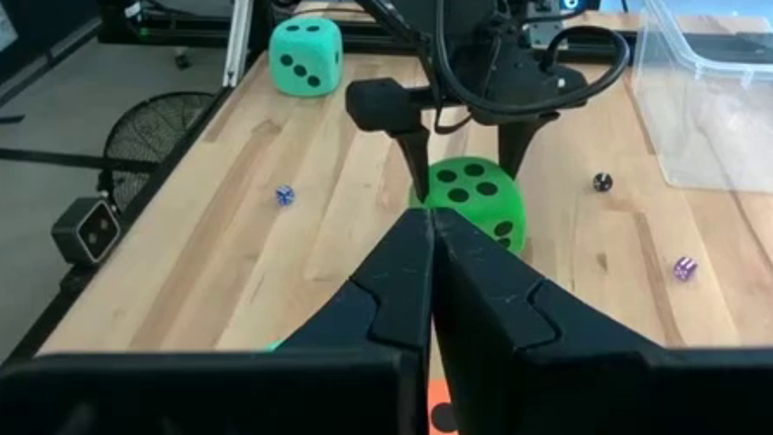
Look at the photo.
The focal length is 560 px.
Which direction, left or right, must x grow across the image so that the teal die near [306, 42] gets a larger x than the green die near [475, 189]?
left
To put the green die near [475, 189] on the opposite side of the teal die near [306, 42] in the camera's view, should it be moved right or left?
left
